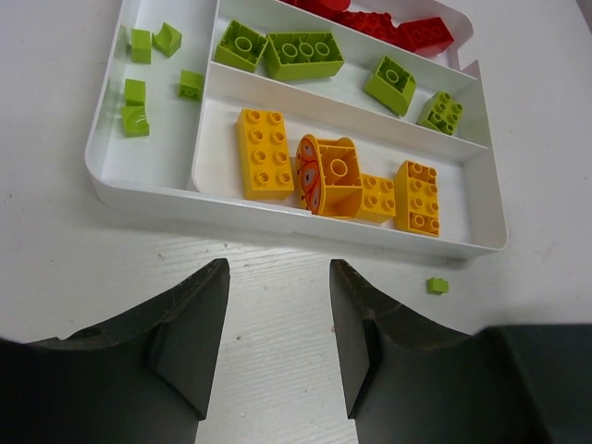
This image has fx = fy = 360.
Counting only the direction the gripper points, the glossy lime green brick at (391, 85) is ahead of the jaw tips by 228mm.
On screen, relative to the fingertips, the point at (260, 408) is lower.
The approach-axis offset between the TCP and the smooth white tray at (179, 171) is 108mm.
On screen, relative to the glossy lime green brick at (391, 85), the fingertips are lower.
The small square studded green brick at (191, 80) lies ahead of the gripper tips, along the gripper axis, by 163mm.
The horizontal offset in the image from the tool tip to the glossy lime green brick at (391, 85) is 93mm to the right.
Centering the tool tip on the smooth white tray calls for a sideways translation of 77mm to the left.
